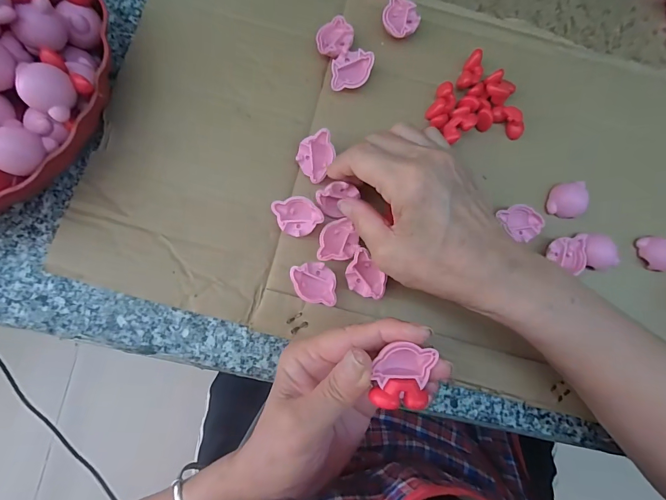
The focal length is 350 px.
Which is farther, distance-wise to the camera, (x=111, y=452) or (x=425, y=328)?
(x=111, y=452)

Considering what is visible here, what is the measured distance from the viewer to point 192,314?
26.1cm

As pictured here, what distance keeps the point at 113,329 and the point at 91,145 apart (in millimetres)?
139

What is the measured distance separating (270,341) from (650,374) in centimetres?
22.9

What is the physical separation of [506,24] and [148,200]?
32.4cm

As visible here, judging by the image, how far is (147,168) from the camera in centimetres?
26.4

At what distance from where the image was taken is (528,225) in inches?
10.53

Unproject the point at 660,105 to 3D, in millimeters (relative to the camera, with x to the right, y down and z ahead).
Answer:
(276, -122, 297)

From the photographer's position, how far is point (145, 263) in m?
0.26

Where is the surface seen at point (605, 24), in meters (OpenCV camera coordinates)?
(0.238, -0.196, 0.308)

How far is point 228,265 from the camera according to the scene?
0.857 feet

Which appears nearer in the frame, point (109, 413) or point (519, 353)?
point (519, 353)

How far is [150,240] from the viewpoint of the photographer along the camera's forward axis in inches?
10.10

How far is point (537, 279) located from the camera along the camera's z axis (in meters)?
0.20

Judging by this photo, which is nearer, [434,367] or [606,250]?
[434,367]

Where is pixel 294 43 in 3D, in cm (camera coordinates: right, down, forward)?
(-3.1, -16.5, 28.3)

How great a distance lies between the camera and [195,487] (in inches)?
8.98

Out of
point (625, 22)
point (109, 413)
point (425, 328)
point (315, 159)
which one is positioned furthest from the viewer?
point (109, 413)

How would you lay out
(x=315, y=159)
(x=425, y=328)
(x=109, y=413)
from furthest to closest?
(x=109, y=413), (x=315, y=159), (x=425, y=328)

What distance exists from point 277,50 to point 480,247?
8.62 inches

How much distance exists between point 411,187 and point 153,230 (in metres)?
0.19

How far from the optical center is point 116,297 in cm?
25.8

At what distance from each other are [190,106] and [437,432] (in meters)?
0.36
